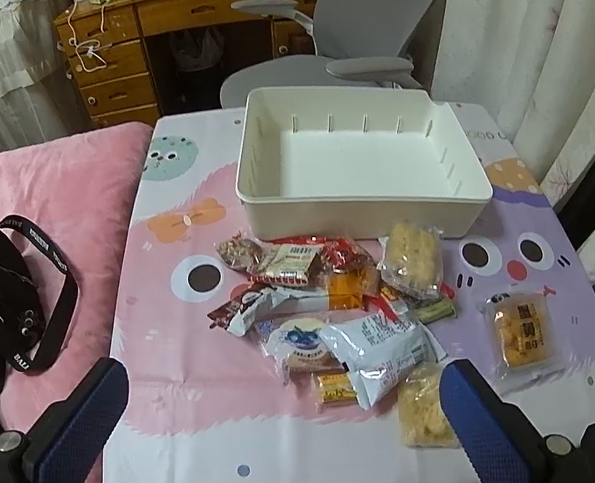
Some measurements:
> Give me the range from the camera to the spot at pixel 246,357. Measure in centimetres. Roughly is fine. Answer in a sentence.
Relative to the camera, the spot at pixel 246,357 sits at a depth of 40 centimeters.
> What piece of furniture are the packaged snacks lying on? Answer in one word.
Table
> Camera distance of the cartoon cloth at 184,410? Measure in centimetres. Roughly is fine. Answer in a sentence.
The cartoon cloth at 184,410 has a depth from the camera of 36 centimeters.
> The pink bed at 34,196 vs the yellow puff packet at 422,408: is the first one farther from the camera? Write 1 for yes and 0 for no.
1
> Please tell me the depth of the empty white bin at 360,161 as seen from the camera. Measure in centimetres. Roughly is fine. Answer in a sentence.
The empty white bin at 360,161 sits 58 centimeters from the camera.
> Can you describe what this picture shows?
An empty white plastic bin and a pile of wrapped snacks sit on a table with a colourful cartoon cover, with a grey chair and a wooden desk behind it and a pink plush surface to the left.
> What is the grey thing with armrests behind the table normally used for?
Sitting on
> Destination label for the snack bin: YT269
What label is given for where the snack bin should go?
The snack bin should go to YT269.
